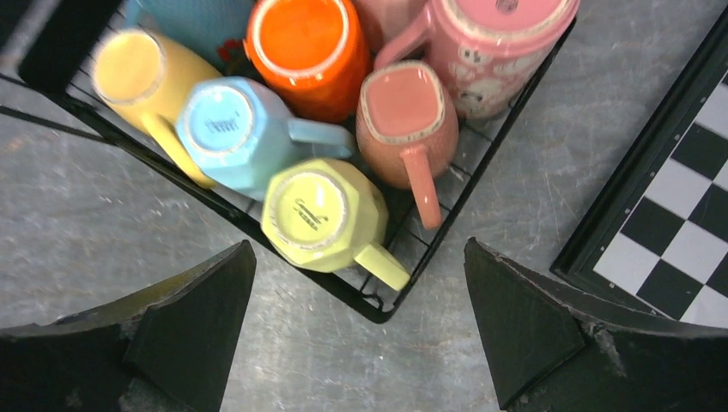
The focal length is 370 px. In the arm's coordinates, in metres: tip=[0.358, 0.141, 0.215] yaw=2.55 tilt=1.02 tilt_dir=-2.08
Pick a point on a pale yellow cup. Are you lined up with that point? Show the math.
Pale yellow cup: at (148, 70)
Spot straight below the gripper: (378, 251)
Offset right in the picture ≈ -0.155 m
Offset up in the picture ≈ 0.122 m
Picture right, in the arm's axes = (cos(yaw), sin(yaw)) = (cos(2.55), sin(2.55)) = (-0.830, 0.558)
Picture up, in the arm's axes = (-sin(yaw), cos(yaw)) = (-0.558, -0.830)
Move = offset right × picture right + offset up × picture up = -0.155 × (-0.830, 0.558) + 0.122 × (-0.558, -0.830) = (0.061, -0.188) m
Goal = tip + move = (0.358, 0.141) + (0.061, -0.188) = (0.419, -0.047) m
Length of the move = √(0.061² + (-0.188)²) = 0.198 m
Lined up (within 0.02 m)? 0.198 ≥ 0.02, so no
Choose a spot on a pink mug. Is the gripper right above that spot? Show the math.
Pink mug: at (488, 39)
Spot straight below the gripper: (378, 251)
Offset right in the picture ≈ 0.067 m
Offset up in the picture ≈ 0.120 m
Picture right, in the arm's axes = (cos(yaw), sin(yaw)) = (cos(2.55), sin(2.55)) = (-0.830, 0.558)
Picture up, in the arm's axes = (-sin(yaw), cos(yaw)) = (-0.558, -0.830)
Move = offset right × picture right + offset up × picture up = 0.067 × (-0.830, 0.558) + 0.120 × (-0.558, -0.830) = (-0.123, -0.062) m
Goal = tip + move = (0.358, 0.141) + (-0.123, -0.062) = (0.235, 0.079) m
Length of the move = √((-0.123)² + (-0.062)²) = 0.138 m
Lined up (within 0.02 m)? 0.138 ≥ 0.02, so no
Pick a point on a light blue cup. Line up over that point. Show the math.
Light blue cup: at (241, 133)
Spot straight below the gripper: (378, 251)
Offset right in the picture ≈ -0.083 m
Offset up in the picture ≈ 0.073 m
Picture right, in the arm's axes = (cos(yaw), sin(yaw)) = (cos(2.55), sin(2.55)) = (-0.830, 0.558)
Picture up, in the arm's axes = (-sin(yaw), cos(yaw)) = (-0.558, -0.830)
Move = offset right × picture right + offset up × picture up = -0.083 × (-0.830, 0.558) + 0.073 × (-0.558, -0.830) = (0.028, -0.107) m
Goal = tip + move = (0.358, 0.141) + (0.028, -0.107) = (0.386, 0.034) m
Length of the move = √(0.028² + (-0.107)²) = 0.111 m
Lined up before moving (within 0.02 m)? 0.111 ≥ 0.02, so no
